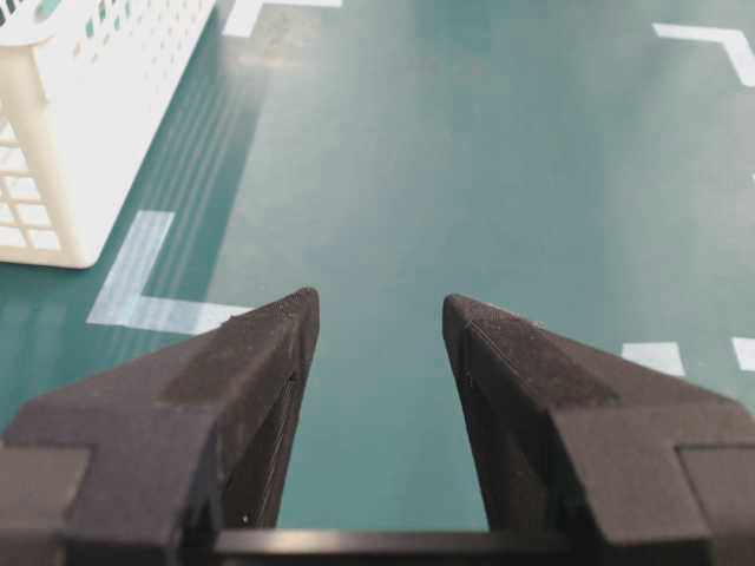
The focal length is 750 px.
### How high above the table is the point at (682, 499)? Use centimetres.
The point at (682, 499) is 20.2 cm above the table.

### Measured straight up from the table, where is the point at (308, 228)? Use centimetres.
Measured up from the table, the point at (308, 228) is at 0.0 cm.

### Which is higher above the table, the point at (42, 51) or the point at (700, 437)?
The one that's higher is the point at (700, 437).

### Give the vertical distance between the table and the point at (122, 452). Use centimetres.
Relative to the table, the height of the point at (122, 452) is 19.9 cm.

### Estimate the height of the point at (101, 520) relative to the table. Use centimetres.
Measured up from the table, the point at (101, 520) is at 20.1 cm.

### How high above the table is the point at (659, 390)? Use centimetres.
Relative to the table, the height of the point at (659, 390) is 19.6 cm.

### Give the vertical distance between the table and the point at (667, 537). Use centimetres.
The point at (667, 537) is 20.3 cm above the table.

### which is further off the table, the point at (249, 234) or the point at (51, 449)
Of the point at (249, 234) and the point at (51, 449), the point at (51, 449) is higher.

